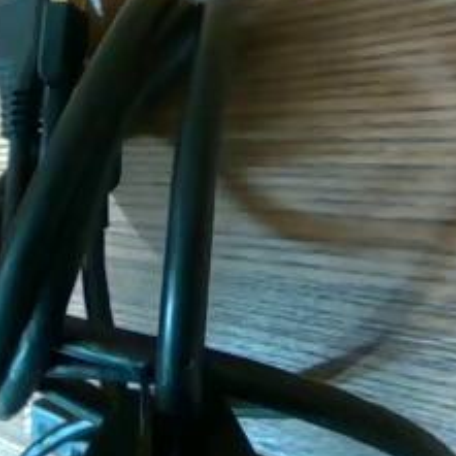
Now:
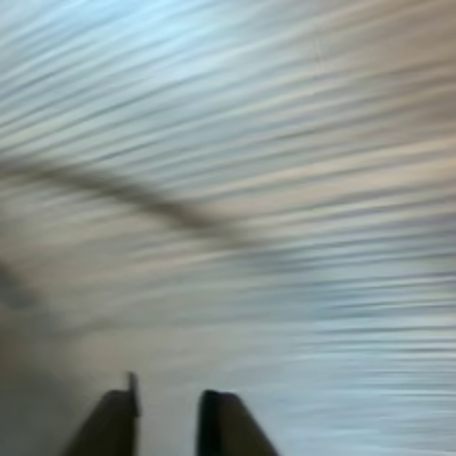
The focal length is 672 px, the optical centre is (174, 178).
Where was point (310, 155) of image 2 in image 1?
out of view
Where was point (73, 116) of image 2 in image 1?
out of view
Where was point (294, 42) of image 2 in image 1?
out of view
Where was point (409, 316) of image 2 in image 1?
out of view
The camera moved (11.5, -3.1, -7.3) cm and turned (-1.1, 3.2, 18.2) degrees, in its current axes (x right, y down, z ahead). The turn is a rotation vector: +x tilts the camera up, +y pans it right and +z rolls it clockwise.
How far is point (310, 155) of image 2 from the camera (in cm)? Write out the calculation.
In image 1: out of view, so can't triangulate
Depth ≈ 12.1 cm
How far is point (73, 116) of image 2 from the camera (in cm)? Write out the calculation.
In image 1: out of view, so can't triangulate
Depth ≈ 14.8 cm
